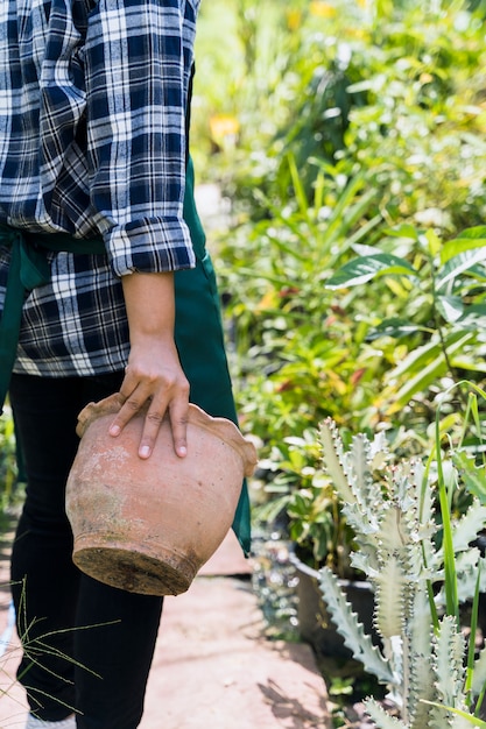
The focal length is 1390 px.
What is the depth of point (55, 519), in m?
2.388
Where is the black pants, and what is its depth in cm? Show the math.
Pixel: (55, 593)
Endpoints: (34, 376), (97, 726)
Span in pixels = sqrt((97 - 34)^2 + (726 - 376)^2) = 356 px
Real span: about 59.4 cm
Distance = focal length * real span / span in pixels = 1390 * 59.4 / 356 = 231.9 cm
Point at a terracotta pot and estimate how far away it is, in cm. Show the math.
Pixel: (153, 500)
Endpoints: (78, 565), (234, 425)
Span in pixels = sqrt((234 - 78)^2 + (565 - 425)^2) = 210 px
Real span: about 30.6 cm
Distance = focal length * real span / span in pixels = 1390 * 30.6 / 210 = 202.5 cm
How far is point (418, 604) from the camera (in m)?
2.108
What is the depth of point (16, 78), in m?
2.113
